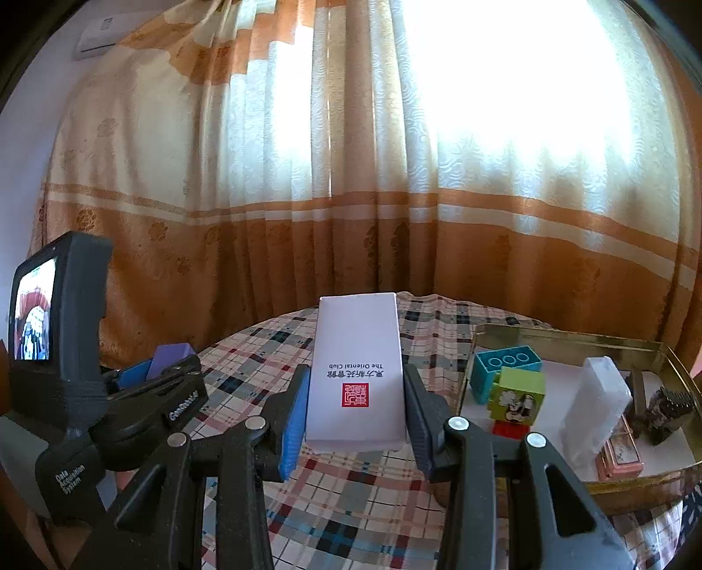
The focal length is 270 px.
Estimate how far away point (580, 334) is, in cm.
23.2
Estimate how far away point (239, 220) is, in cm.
104.5
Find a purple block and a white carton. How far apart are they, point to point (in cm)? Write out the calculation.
Purple block: pixel (166, 355), depth ≈ 18.4 cm
White carton: pixel (356, 390), depth ≈ 10.6 cm
Difference in the image plane ≈ 15.9 cm
Depth difference = 18.4 − 10.6 = 7.8 cm
Distance = √(difference in the image plane² + depth difference²) = √(15.9² + 7.8²) = 17.7 cm
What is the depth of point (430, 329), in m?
0.368
